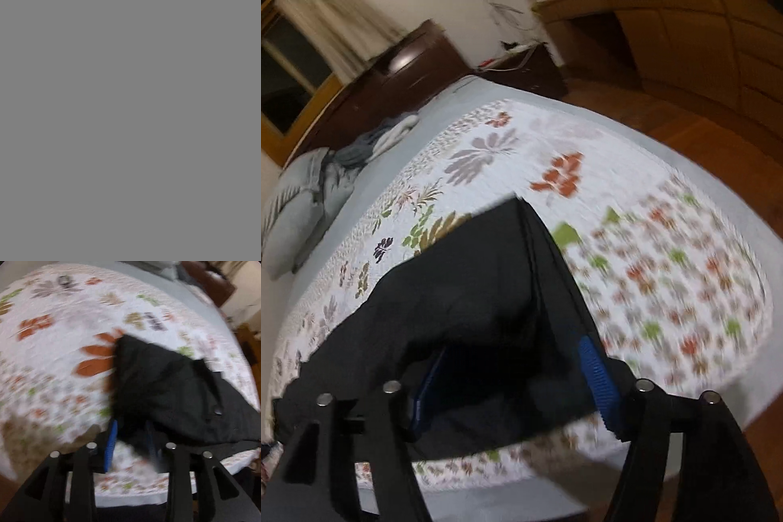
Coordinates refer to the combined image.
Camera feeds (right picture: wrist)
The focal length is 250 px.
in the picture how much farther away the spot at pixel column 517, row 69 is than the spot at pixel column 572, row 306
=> The gap is 110.4 cm.
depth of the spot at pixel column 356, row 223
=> The depth is 74.3 cm.
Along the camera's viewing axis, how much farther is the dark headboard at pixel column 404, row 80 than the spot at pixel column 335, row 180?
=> The dark headboard at pixel column 404, row 80 is 18.7 cm farther back.
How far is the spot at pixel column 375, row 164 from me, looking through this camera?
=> 106.8 cm from the camera.
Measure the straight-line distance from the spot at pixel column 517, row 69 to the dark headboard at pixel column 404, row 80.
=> About 79.7 cm, straight-line.
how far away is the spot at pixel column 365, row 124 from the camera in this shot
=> 134.9 cm or so.
